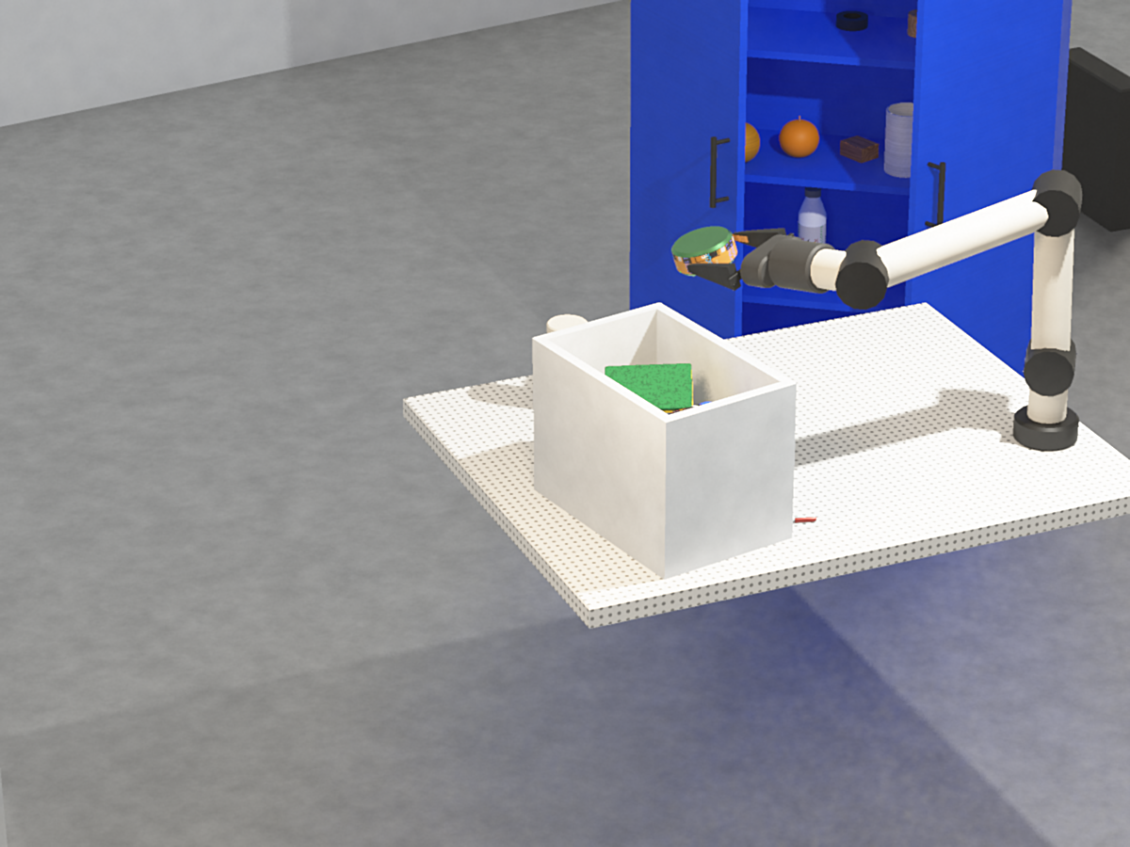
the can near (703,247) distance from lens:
450 centimetres
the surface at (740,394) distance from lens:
417 centimetres
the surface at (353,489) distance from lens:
593 centimetres
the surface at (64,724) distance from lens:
521 centimetres
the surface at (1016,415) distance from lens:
454 centimetres
